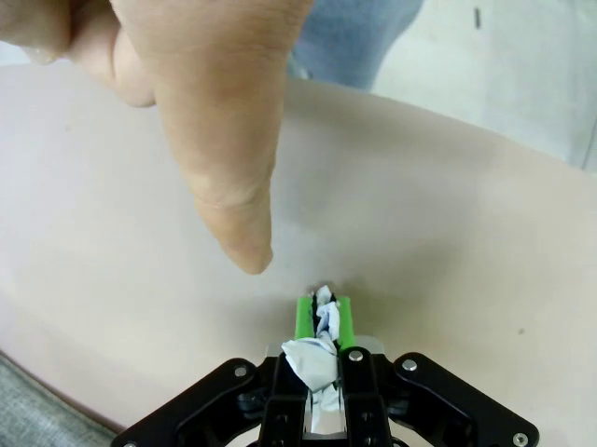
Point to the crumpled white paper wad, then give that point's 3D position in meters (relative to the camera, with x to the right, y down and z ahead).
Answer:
(312, 358), at (0.003, 0.043, 0.107)

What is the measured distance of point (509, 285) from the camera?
145 millimetres

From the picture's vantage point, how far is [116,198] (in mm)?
164

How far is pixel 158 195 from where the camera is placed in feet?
0.526

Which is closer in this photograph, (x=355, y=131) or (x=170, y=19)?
(x=170, y=19)

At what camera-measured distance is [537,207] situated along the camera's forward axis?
0.139m

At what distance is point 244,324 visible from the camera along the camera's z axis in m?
0.162

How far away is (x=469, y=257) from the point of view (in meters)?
0.146

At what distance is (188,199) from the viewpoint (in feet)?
0.520

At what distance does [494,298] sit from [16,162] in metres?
0.306

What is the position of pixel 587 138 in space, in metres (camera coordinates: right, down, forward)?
(0.155, -0.050, 0.133)

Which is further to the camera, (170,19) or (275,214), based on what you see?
(275,214)

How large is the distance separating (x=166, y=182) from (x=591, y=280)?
23.5cm

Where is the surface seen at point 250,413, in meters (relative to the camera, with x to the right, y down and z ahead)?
(-0.017, 0.061, 0.101)

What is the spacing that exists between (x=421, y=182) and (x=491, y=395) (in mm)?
123

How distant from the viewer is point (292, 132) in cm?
15.0

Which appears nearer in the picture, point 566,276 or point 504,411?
point 504,411

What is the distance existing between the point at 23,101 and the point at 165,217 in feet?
0.502
